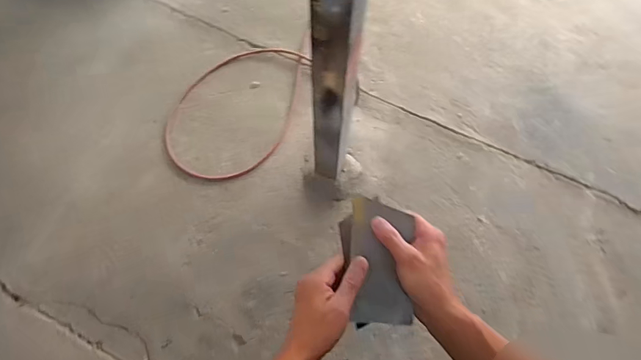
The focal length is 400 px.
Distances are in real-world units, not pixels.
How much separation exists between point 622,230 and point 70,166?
2.223m

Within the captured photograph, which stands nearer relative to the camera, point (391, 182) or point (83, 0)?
point (391, 182)

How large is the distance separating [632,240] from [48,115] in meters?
2.439

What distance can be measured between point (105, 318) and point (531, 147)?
1770 mm

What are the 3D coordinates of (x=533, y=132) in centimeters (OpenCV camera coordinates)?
(87.3, -19.6, 162.6)

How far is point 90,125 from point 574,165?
6.670 feet

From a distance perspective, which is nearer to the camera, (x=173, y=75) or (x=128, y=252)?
(x=128, y=252)

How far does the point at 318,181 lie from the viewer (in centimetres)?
154.8

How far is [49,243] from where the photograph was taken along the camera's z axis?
1581mm

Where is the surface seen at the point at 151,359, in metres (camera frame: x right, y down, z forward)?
(-0.590, 0.627, 1.389)

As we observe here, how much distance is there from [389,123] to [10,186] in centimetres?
162.5

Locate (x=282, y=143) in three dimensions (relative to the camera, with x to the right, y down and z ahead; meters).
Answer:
(-0.160, -0.153, 1.671)

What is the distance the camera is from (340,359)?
1.383m

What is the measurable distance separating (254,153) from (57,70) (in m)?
1.009

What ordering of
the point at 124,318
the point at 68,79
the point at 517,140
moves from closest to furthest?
the point at 124,318 < the point at 517,140 < the point at 68,79

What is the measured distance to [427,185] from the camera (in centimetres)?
158.4

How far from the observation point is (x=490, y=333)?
0.412 meters

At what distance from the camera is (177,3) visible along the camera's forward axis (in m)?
2.014

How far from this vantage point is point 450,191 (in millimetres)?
1581

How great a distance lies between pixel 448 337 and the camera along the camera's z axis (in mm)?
419

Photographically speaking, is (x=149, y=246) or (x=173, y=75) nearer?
(x=149, y=246)

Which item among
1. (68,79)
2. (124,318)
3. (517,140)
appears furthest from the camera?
(68,79)

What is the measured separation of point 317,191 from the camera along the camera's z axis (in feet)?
5.135
